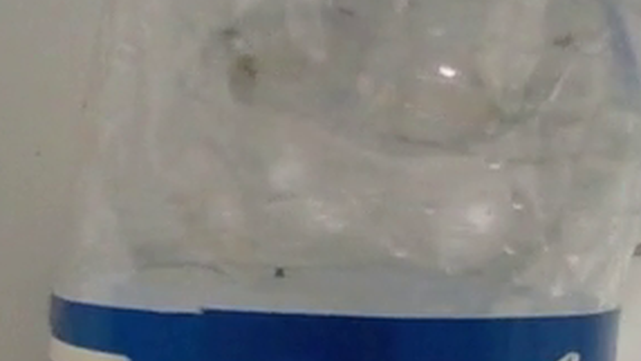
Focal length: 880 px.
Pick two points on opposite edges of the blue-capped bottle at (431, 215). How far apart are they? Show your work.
True span ≈ 8.0 cm
Edge pixels: (79, 215), (633, 215)
Span in pixels = 633 - 79 = 554 px
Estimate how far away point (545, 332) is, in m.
0.074
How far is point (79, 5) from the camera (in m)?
0.112
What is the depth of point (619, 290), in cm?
13.3
